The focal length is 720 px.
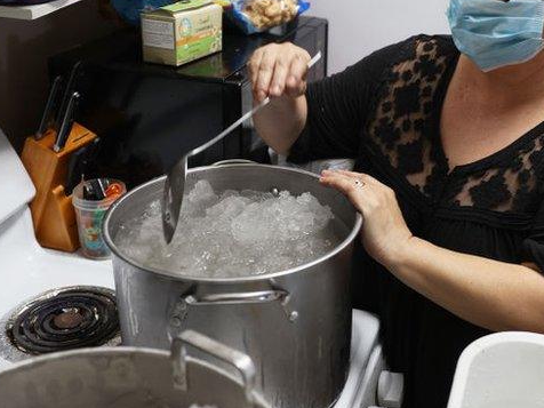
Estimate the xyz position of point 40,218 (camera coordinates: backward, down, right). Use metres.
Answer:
(-1.32, 0.03, -0.41)

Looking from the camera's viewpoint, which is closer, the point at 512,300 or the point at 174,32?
the point at 512,300

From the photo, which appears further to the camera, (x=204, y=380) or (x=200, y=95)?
(x=200, y=95)

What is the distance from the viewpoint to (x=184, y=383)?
60cm

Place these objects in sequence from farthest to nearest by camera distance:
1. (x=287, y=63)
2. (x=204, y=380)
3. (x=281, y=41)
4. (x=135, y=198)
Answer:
(x=281, y=41), (x=287, y=63), (x=135, y=198), (x=204, y=380)

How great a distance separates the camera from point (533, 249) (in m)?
0.93

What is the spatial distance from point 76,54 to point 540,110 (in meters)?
0.88

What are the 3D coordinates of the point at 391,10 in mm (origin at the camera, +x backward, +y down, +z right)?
(-1847, -508, 315)

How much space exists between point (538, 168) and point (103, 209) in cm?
73

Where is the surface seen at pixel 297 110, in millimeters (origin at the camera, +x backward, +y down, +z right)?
(-1281, -169, 47)

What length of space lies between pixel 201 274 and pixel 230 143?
0.56m

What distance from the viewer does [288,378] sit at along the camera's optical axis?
2.59 feet

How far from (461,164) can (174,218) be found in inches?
17.8

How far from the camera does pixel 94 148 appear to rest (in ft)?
4.54

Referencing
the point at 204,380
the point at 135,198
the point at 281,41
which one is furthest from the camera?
the point at 281,41

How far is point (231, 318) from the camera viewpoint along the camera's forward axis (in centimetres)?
71

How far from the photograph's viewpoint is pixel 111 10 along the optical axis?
156 centimetres

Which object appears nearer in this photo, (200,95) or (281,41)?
(200,95)

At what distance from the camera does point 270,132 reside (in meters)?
1.30

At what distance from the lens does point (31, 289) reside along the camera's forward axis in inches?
48.0

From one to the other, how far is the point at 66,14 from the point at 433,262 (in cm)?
98

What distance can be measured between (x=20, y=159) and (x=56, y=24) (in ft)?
1.11

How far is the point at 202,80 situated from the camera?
1307 mm
